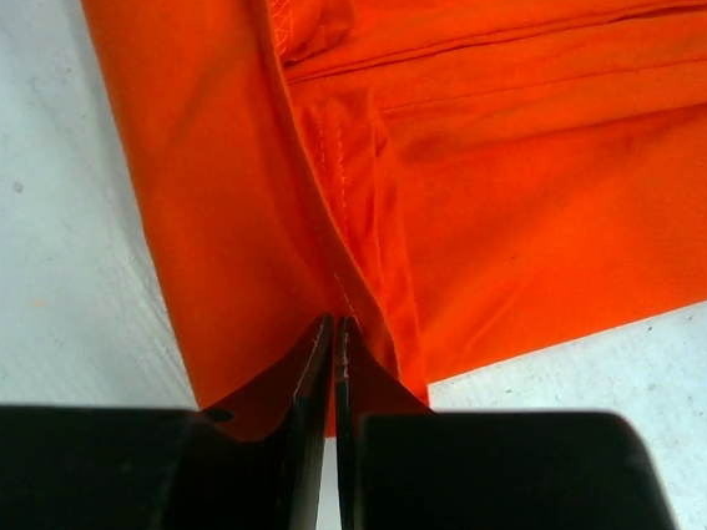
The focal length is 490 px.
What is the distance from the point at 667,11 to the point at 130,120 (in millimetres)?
192

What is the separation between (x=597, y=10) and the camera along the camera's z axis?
0.17m

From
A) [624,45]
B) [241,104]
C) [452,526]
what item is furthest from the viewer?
[624,45]

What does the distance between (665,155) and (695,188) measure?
0.060 feet

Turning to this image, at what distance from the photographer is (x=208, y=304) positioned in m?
0.16

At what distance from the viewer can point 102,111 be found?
16.8 cm

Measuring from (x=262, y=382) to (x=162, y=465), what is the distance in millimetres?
63

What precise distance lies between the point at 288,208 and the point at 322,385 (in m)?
0.08

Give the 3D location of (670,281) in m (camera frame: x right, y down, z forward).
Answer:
(0.122, 0.006, 0.186)

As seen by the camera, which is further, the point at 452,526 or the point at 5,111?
the point at 5,111

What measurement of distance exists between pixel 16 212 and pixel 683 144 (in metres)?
0.24

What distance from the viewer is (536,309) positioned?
7.12 inches

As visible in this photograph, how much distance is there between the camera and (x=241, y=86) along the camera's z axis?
149 millimetres

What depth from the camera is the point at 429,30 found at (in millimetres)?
168

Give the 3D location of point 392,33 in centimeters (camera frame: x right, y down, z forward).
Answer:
(1.3, -7.9, 16.7)

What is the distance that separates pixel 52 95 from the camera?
0.17 metres

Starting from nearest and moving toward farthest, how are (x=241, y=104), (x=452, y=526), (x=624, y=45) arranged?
(x=452, y=526), (x=241, y=104), (x=624, y=45)

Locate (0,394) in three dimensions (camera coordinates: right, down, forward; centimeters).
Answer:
(-12.5, 4.6, 17.0)

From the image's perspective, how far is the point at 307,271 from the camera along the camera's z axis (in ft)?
0.51

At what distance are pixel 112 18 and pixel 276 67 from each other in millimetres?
51

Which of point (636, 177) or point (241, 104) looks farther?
point (636, 177)

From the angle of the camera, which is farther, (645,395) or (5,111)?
(645,395)

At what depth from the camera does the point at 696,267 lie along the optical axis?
0.613ft
